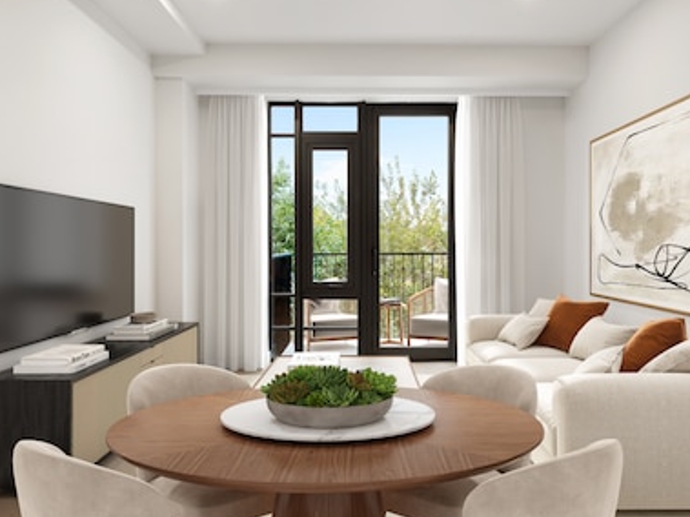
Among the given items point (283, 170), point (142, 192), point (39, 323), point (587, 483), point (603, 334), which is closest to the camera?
point (587, 483)

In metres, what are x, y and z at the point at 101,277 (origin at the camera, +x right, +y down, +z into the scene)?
(-1.52, 0.12, 4.09)

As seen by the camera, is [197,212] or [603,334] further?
[197,212]

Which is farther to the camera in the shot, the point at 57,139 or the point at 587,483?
the point at 57,139

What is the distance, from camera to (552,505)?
1185mm

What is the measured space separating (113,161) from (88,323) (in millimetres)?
1188

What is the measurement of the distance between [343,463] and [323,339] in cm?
504

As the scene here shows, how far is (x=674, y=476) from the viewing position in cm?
265

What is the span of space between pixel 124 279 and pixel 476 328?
267cm

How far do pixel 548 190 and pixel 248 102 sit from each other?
2867 millimetres

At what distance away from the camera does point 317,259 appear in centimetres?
628

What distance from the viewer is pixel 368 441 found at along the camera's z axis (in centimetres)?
151

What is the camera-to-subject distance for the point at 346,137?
20.6 ft

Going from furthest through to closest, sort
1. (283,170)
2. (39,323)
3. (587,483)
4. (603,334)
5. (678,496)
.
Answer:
1. (283,170)
2. (603,334)
3. (39,323)
4. (678,496)
5. (587,483)

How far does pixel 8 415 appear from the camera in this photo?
2.91m

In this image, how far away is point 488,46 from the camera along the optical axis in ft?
17.1

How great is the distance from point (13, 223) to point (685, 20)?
378 centimetres

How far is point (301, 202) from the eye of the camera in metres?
6.26

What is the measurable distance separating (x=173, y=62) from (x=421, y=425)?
14.6 feet

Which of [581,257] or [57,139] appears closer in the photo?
[57,139]

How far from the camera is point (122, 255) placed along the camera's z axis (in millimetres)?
4481

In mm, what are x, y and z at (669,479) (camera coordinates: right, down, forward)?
(1358, 926, 2649)

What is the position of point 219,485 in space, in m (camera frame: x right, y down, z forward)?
(-0.24, 0.43, 1.25)
